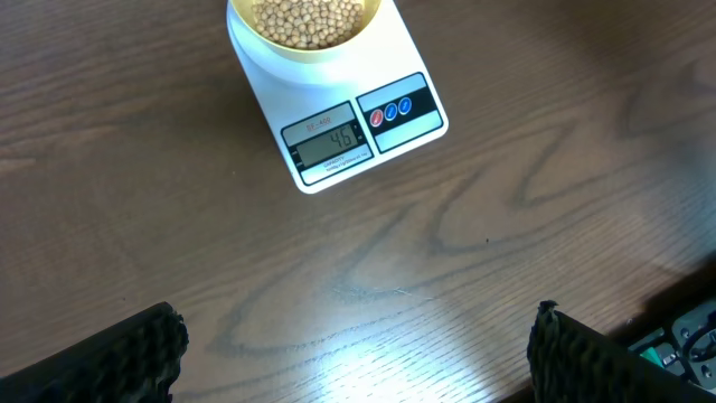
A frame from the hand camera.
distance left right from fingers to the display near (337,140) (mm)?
My estimate is 21 mm to the left.
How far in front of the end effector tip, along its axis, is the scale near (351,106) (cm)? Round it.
About 26 cm along the axis.
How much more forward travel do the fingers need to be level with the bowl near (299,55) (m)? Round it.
About 0.22 m along the axis.
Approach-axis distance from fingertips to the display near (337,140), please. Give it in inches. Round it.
Estimated 10 in.
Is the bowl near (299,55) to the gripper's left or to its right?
Pretty sure it's left.
